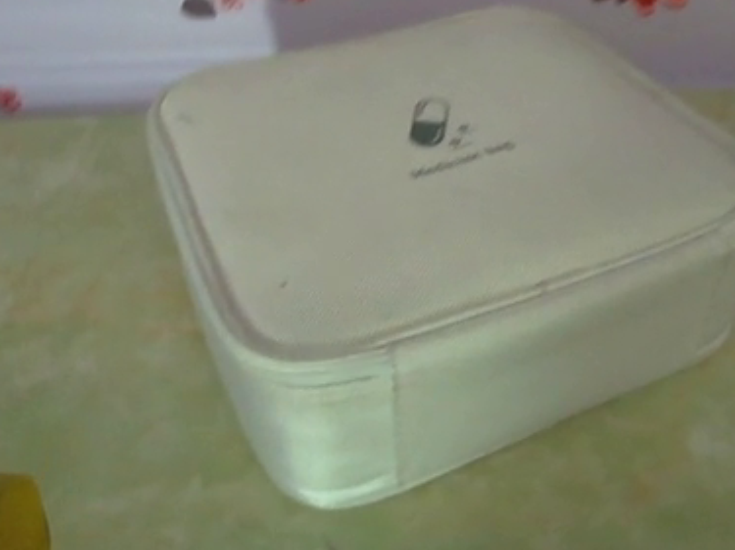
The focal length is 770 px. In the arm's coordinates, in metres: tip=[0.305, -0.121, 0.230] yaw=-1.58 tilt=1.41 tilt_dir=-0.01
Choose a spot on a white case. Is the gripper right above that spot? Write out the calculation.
White case: at (436, 212)
Going straight down, the gripper lands: below the picture
Error right in the picture ≈ 0.004 m
Error up in the picture ≈ 0.207 m
Picture right, in the arm's axes = (cos(yaw), sin(yaw)) = (cos(-1.58), sin(-1.58)) = (-0.009, -1.000)
Picture up, in the arm's axes = (-sin(yaw), cos(yaw)) = (1.000, -0.009)
Move = error right × picture right + error up × picture up = 0.004 × (-0.009, -1.000) + 0.207 × (1.000, -0.009) = (0.207, -0.006) m
Target = tip + move = (0.305, -0.121) + (0.207, -0.006) = (0.512, -0.127) m
Length of the move = √(0.207² + (-0.006)²) = 0.207 m
Lined up (within 0.02 m)? 0.207 ≥ 0.02, so no
